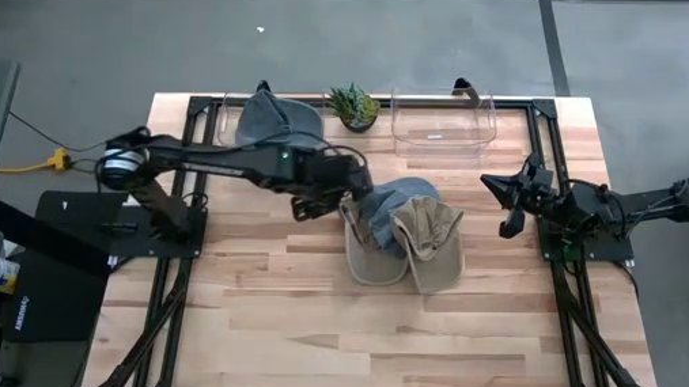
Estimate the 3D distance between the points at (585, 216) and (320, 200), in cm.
49.3
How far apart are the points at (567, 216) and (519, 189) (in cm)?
10.3
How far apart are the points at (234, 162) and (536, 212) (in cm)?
58.6
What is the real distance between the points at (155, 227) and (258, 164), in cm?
34.6
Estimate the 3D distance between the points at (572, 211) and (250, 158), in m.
0.590
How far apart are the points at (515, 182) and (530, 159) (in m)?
0.064
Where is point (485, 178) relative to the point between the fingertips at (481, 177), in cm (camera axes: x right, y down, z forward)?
0.6, 0.3, -0.9
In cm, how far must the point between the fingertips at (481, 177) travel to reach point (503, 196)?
5.9
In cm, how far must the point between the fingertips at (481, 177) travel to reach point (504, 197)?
6.2
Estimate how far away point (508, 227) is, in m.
0.831
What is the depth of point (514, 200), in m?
0.862
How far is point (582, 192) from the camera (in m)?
0.783
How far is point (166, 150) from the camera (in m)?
0.656
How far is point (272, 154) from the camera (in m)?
0.718
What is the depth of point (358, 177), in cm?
77.5
